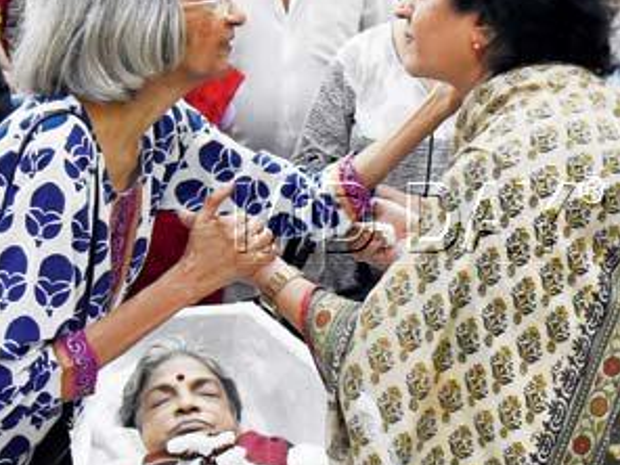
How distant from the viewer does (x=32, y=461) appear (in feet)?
6.14

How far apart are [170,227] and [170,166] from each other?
52 centimetres

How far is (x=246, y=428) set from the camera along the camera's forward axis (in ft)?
7.97

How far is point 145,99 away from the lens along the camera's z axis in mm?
1788

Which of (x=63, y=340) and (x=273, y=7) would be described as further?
(x=273, y=7)

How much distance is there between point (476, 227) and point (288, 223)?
0.53 m

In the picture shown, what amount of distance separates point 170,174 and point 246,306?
53cm

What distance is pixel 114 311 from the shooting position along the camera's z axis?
5.86 feet

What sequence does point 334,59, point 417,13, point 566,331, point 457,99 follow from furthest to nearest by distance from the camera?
point 334,59, point 457,99, point 417,13, point 566,331

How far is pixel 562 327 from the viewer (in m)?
1.56

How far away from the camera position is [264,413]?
2.46 metres

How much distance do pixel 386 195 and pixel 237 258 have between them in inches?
24.8

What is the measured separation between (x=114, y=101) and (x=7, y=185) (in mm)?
169

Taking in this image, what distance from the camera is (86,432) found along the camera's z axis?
2237 millimetres

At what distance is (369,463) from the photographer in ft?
5.48

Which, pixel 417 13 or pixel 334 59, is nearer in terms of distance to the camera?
pixel 417 13

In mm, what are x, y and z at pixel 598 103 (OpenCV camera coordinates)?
(354, -158, 1680)

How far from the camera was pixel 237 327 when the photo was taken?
248 cm

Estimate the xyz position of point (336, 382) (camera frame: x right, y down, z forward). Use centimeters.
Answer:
(3, 19, 172)

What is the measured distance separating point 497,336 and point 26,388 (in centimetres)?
57

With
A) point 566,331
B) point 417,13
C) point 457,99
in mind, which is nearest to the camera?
point 566,331

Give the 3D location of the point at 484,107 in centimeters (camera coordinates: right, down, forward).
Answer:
(22, -16, 175)
